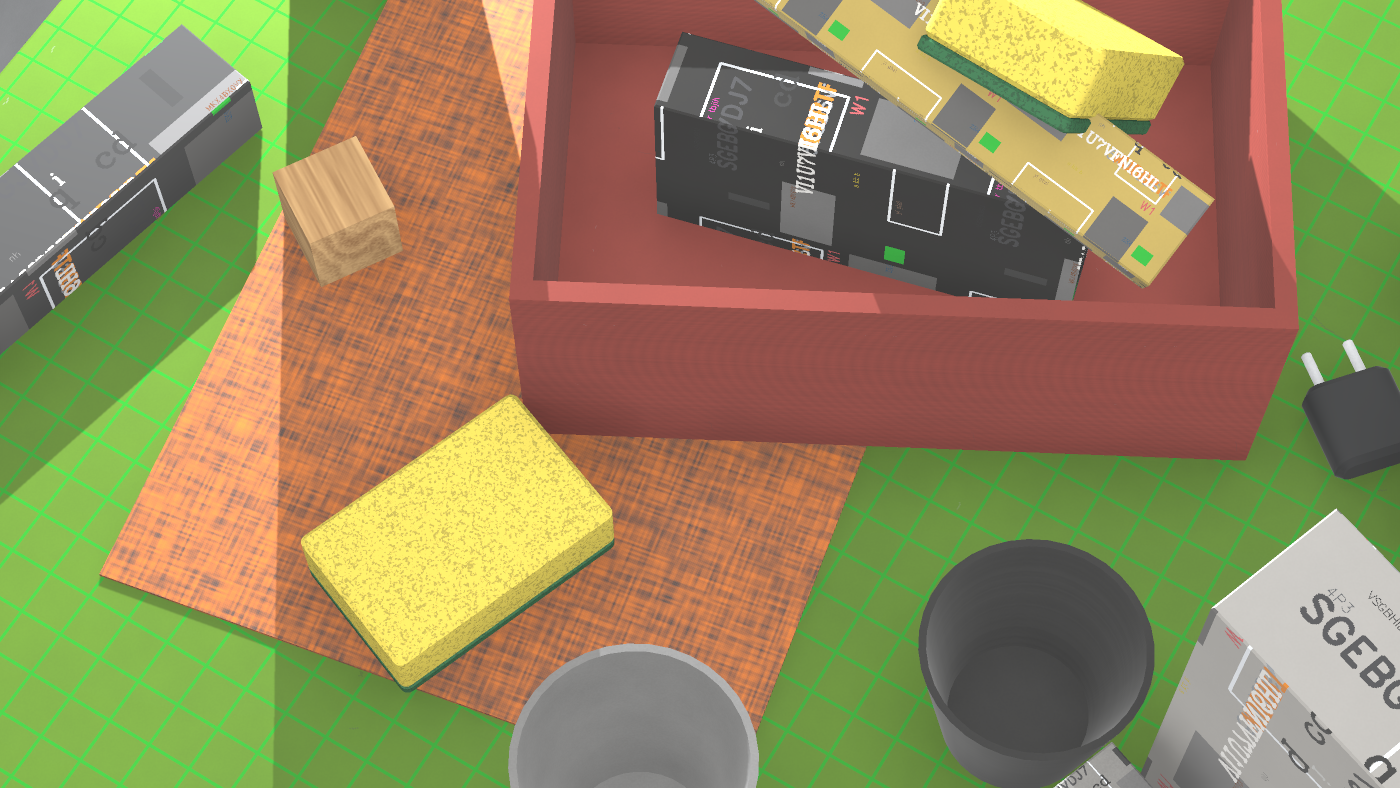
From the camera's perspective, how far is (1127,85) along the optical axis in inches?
43.81

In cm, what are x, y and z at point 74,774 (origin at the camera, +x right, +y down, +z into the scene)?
(-24.8, 15.1, 113.9)

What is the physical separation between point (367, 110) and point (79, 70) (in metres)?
0.13

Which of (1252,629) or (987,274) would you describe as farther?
(987,274)

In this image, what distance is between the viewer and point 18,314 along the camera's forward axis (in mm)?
1210

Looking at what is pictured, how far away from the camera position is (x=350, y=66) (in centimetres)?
128.3

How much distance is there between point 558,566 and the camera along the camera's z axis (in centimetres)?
115.3

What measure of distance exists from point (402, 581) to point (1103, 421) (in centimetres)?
29.1

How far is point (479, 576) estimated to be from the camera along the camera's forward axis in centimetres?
113.7

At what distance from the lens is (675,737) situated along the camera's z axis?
1101 mm

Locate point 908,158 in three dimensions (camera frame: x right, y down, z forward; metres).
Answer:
(0.084, -0.095, 1.152)

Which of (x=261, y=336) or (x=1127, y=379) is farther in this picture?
(x=261, y=336)

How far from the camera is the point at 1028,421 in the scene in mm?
1171

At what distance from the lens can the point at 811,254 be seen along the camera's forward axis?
4.043ft

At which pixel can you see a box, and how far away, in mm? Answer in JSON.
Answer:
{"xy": [843, 179], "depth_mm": 1168}

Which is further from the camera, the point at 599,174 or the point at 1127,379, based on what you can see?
the point at 599,174

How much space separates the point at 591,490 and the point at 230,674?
164 mm

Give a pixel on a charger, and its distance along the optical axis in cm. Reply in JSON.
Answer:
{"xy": [1355, 416], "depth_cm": 118.4}

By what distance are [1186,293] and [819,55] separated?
0.20 metres
